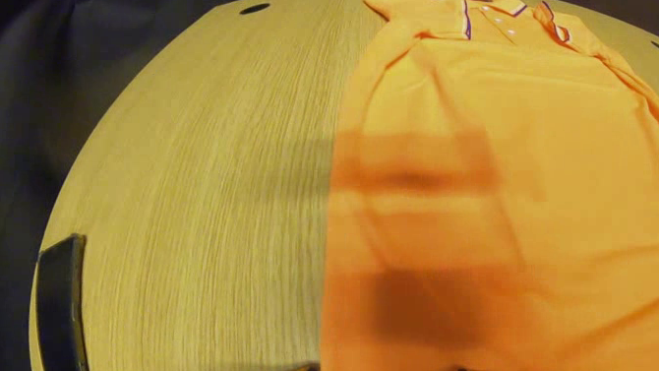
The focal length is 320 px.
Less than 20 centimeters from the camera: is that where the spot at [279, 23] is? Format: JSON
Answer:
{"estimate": false}
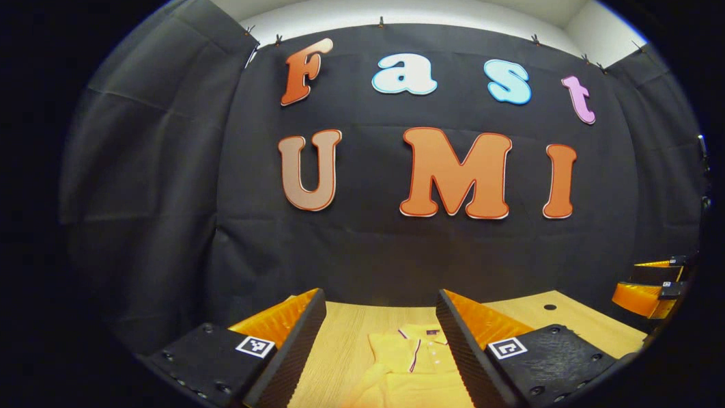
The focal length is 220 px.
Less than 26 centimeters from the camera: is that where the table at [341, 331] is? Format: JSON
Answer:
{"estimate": false}
